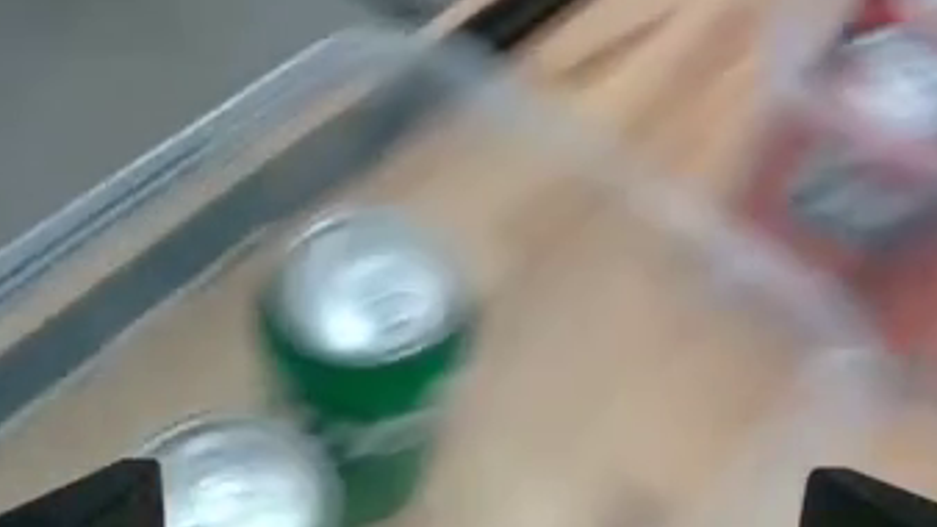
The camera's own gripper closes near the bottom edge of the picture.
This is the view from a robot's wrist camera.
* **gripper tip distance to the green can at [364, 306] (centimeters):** 14.8
